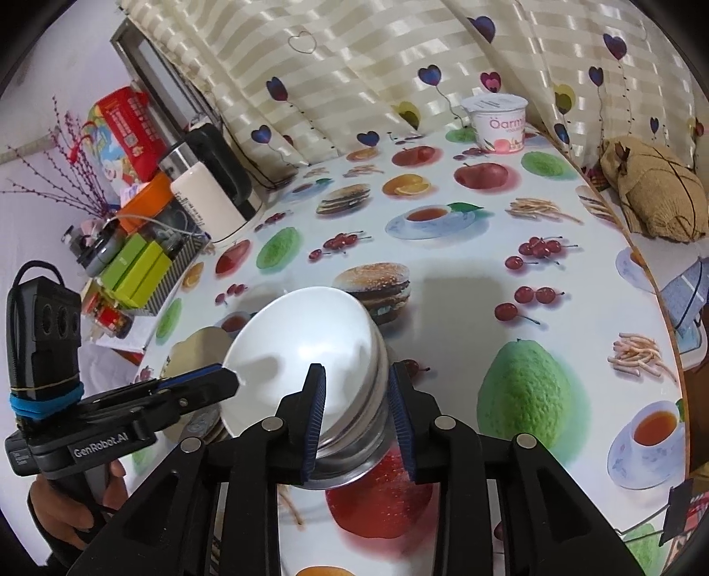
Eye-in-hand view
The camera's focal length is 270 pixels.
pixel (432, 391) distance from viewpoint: 19 cm.
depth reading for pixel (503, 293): 22 cm.
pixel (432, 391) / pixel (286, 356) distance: 11 cm.
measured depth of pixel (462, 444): 6 cm.
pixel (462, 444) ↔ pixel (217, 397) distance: 14 cm.
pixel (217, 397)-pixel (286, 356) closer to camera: Pixel (217, 397).
